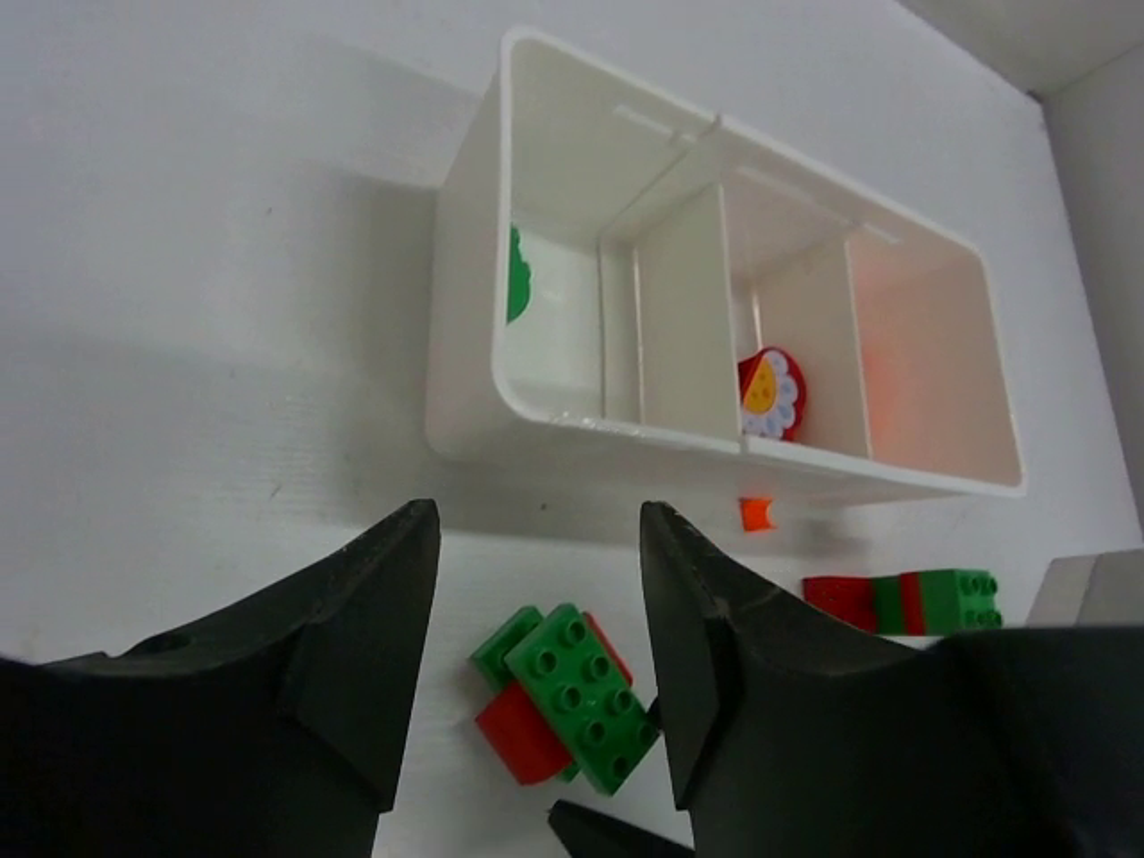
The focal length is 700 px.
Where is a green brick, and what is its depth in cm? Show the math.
Pixel: (562, 665)
Opposite edges: (536, 629), (634, 765)
Size in the image = sqrt((634 - 536)^2 + (765 - 629)^2) = 168 px
Real size ≈ 6.3 cm
Depth = focal length * real size / size in the image = 700 * 6.3 / 168 = 26.2 cm
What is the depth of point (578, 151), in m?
0.290
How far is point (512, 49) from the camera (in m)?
0.235
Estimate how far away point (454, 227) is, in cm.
26.6
